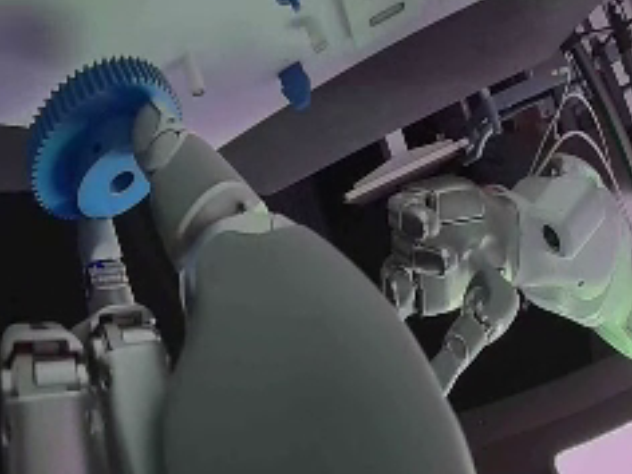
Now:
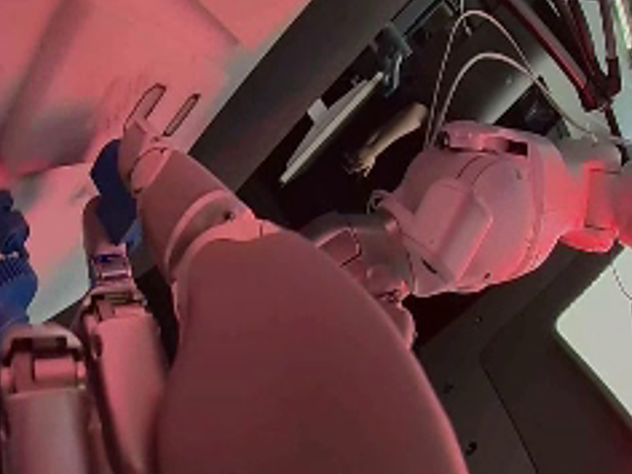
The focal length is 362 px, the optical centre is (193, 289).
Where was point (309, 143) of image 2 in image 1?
[379, 175]
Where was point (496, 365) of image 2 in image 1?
[487, 470]
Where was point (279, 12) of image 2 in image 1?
out of view
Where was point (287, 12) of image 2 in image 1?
out of view
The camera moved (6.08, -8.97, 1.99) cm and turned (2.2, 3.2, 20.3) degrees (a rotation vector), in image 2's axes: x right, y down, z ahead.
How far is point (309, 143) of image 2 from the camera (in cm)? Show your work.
Same point in image 1: (379, 175)
Lens distortion: too large to triangulate
Depth ~ 148.9 cm
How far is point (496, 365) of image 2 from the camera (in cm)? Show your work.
Same point in image 1: (487, 470)
Lens distortion: too large to triangulate
Depth ~ 182.7 cm
